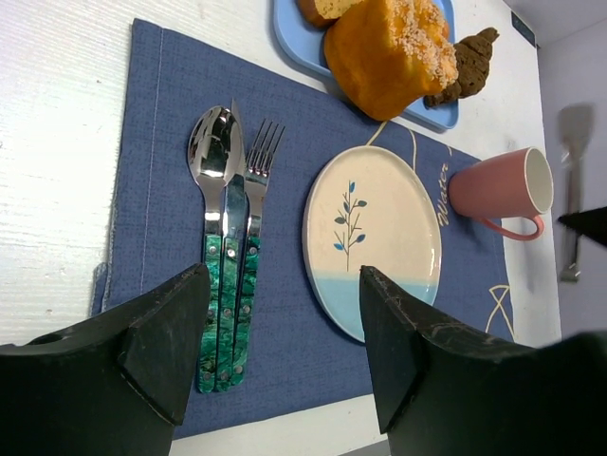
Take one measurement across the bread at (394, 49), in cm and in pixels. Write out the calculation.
Real size ~ 12.8 cm
Opposite edges: (337, 81), (446, 22)
Apparent size = sqrt((446 - 337)**2 + (81 - 22)**2) = 124 px
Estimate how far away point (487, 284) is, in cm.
52.6
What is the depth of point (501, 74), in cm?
65.2
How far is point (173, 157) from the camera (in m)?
0.275
